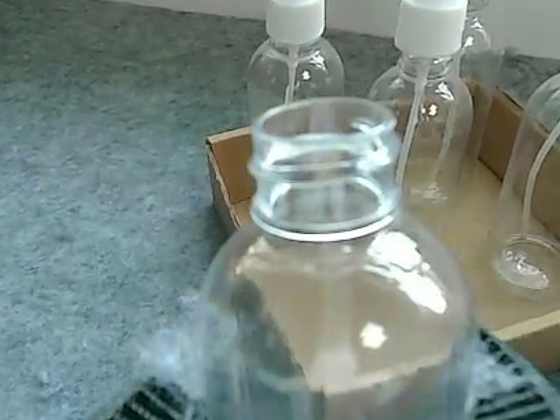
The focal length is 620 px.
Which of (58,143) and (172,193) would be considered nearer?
(172,193)

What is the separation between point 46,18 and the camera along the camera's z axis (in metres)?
0.50

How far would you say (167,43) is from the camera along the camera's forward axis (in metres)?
0.47

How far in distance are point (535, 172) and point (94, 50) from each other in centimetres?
33.5

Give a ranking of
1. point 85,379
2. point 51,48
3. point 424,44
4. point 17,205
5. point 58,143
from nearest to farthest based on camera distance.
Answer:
1. point 424,44
2. point 85,379
3. point 17,205
4. point 58,143
5. point 51,48

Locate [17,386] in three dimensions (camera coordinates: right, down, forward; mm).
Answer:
(-108, 72, 249)

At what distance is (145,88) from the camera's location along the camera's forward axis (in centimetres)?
41.9

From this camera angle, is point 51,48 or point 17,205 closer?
point 17,205

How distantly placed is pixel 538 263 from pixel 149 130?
0.23 meters

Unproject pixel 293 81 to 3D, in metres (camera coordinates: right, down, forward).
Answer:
(0.005, -0.051, 0.253)

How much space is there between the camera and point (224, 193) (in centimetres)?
28.2

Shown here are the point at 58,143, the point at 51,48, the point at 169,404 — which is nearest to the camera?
the point at 169,404

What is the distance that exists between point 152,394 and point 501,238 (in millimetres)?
206

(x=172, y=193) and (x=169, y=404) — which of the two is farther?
(x=172, y=193)

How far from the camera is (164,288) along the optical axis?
28.7cm

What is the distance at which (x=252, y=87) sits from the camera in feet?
0.84

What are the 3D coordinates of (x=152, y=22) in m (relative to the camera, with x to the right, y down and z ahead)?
(-0.099, -0.145, 0.490)

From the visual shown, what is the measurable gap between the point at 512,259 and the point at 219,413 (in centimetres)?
19.9

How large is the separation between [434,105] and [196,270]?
132mm

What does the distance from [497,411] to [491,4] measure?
378mm

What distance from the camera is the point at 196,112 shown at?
1.298 feet

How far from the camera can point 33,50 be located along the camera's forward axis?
0.46m

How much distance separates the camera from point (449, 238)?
0.30 m
